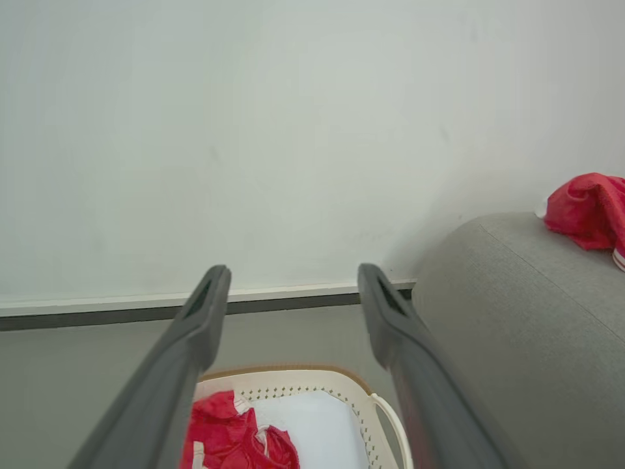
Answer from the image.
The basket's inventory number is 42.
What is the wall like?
The wall is plain and white.

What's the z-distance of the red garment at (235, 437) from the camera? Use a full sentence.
The distance between the lens and the red garment at (235, 437) is 41.8 cm.

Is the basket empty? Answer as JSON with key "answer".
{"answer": "no"}

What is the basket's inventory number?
The basket's inventory number is 42.

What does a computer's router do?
A router forwards data between networks, such as a home network and the internet.

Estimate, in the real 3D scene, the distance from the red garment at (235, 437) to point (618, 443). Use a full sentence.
The distance from the red garment at (235, 437) to point (618, 443) is 46.2 cm.

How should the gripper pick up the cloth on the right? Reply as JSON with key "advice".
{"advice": "Pinch a raised fold gently, then lift slowly so it doesn't slip or snag."}

